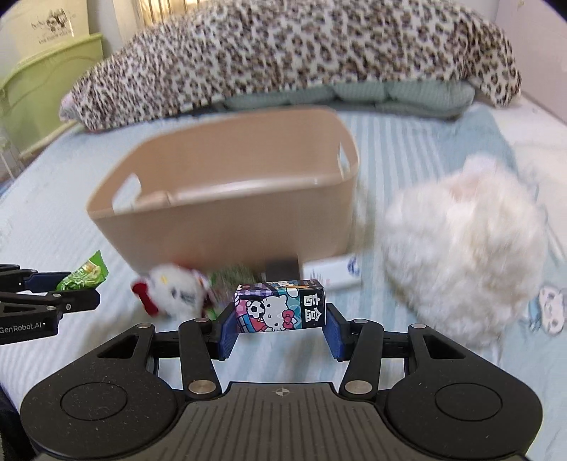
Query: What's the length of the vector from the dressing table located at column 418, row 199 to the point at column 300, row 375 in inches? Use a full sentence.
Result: I don't see the dressing table anywhere in the frame.
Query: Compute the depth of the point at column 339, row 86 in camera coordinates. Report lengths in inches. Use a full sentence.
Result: The point at column 339, row 86 lies at roughly 22.3 inches from the camera.
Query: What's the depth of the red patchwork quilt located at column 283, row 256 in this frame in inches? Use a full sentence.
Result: I don't see any red patchwork quilt in this image.
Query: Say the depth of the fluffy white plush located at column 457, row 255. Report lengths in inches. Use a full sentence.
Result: From where the picture was taken, the fluffy white plush located at column 457, row 255 is about 6.8 inches away.
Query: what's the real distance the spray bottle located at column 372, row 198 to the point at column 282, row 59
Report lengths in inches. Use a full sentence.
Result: This image doesn't seem to have a spray bottle in it.
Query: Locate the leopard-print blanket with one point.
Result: column 283, row 53
